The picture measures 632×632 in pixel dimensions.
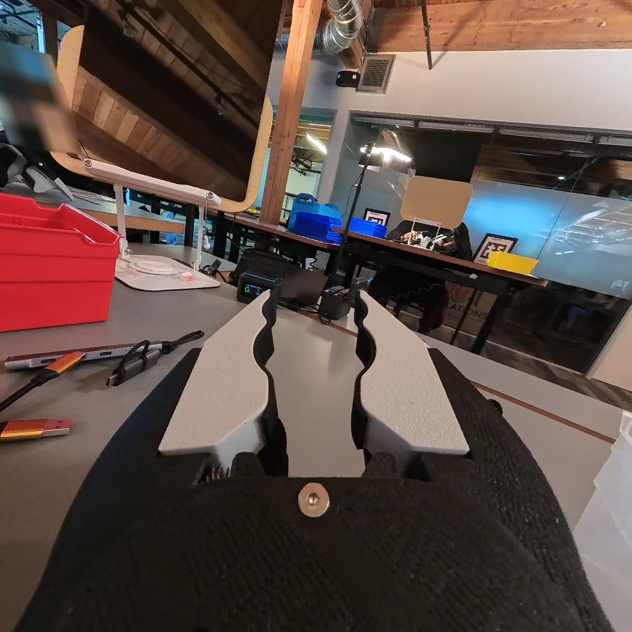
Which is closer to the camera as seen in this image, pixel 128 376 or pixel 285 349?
pixel 128 376

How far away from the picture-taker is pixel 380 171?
362.3 centimetres

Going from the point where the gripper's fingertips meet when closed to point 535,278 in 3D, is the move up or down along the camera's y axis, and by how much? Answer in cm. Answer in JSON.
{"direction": "up", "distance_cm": 16.8}

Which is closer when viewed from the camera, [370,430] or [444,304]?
[370,430]

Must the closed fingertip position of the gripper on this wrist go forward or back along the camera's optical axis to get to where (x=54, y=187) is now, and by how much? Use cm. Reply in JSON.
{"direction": "forward", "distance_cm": 50.4}

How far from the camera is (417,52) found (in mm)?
3159

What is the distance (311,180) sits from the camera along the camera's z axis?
4.185 metres

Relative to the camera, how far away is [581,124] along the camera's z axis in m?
2.675

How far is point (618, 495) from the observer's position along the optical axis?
0.151 m

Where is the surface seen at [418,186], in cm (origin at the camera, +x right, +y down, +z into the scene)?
(57.5, -72.6, 148.2)

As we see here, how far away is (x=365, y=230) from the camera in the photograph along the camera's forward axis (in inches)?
76.51

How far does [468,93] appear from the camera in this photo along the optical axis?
9.920 feet

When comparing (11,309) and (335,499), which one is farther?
(11,309)

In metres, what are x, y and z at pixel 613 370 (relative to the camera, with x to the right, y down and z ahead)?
(3.288, 0.606, 2.932)

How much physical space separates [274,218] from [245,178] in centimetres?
266.7

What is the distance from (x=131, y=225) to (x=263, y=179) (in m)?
4.013

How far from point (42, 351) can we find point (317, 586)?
315mm

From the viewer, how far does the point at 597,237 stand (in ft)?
9.267

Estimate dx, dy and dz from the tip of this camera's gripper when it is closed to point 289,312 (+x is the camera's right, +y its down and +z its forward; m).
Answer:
(-0.051, 0.007, 0.352)

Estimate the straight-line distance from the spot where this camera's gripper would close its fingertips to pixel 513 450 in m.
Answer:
0.112

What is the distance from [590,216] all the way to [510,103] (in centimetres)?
148.4

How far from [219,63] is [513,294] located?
6.107 feet

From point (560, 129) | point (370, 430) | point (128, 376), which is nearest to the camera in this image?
point (370, 430)

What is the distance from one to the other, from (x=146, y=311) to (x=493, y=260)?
1.914 m

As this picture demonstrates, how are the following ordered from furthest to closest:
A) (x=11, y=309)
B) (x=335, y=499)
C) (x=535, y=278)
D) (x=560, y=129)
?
1. (x=560, y=129)
2. (x=535, y=278)
3. (x=11, y=309)
4. (x=335, y=499)

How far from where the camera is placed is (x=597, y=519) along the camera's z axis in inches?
6.33

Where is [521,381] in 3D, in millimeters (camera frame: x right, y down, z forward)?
(356, 115, 461)
